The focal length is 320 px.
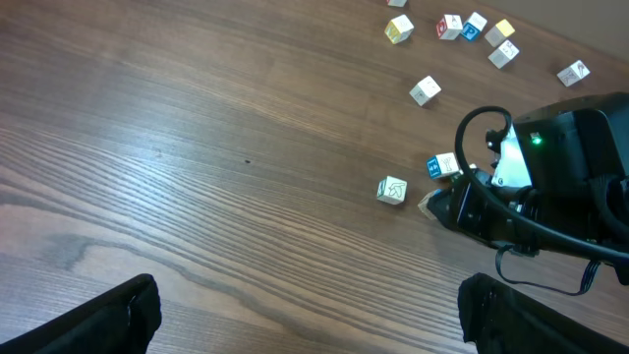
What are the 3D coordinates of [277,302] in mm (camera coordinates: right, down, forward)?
(-48, 157, 401)

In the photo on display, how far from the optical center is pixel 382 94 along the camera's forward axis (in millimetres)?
514

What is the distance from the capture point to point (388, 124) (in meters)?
0.50

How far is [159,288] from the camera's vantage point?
1.254ft

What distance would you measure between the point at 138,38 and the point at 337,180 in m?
0.36

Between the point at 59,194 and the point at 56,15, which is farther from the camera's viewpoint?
the point at 56,15

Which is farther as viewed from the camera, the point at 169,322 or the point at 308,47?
the point at 308,47

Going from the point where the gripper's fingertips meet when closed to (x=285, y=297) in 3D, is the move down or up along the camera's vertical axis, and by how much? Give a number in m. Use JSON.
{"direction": "down", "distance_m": 0.118}

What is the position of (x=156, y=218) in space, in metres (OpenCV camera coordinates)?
(-0.201, 0.052, 0.402)

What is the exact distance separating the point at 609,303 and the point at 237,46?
0.70 meters

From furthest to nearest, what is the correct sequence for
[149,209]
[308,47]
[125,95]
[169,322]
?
[308,47] → [125,95] → [149,209] → [169,322]

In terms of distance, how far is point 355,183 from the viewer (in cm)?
46.4

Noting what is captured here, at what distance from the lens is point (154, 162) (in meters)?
0.42

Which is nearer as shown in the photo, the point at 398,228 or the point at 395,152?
the point at 398,228

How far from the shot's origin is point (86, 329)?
6.6cm

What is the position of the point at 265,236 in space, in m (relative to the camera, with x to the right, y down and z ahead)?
(-0.066, 0.077, 0.421)

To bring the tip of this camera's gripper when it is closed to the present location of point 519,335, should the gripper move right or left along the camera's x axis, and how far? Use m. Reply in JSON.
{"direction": "right", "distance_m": 0.048}

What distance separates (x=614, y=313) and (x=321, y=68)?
1.927ft

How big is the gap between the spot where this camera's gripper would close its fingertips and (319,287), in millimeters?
339

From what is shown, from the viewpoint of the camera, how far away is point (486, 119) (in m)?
0.54

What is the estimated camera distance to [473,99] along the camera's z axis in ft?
1.79

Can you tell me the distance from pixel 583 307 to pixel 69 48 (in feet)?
2.75

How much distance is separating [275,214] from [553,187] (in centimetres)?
30.6

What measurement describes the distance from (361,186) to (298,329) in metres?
0.21

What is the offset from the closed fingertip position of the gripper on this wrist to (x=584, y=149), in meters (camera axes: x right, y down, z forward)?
(0.186, -0.053, 0.122)

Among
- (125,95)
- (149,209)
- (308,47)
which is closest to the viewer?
(149,209)

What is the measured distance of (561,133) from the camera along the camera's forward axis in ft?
0.73
